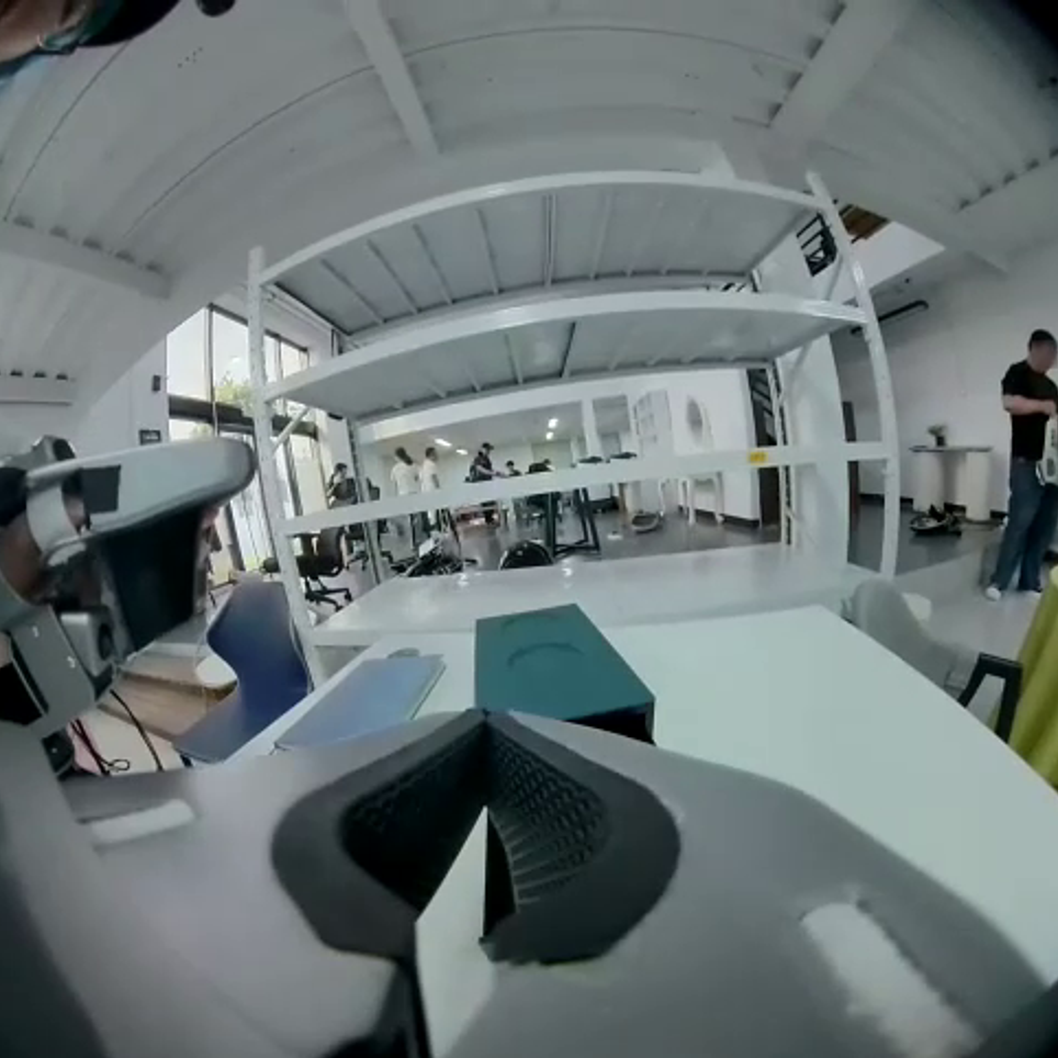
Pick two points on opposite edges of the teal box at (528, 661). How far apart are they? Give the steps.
True size ≈ 15.4 cm
Edges: (475, 661), (626, 661)
Size in pixels = 626 - 475 = 151 px
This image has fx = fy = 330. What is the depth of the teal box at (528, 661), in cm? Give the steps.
Distance from the camera = focal length · true size / size in pixels = 330 · 15.4 / 151 = 33.7 cm
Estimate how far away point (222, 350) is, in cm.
373.2
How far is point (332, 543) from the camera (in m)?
2.54
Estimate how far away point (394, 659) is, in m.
0.49
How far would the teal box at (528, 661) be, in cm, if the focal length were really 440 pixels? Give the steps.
Distance from the camera = focal length · true size / size in pixels = 440 · 15.4 / 151 = 44.9 cm
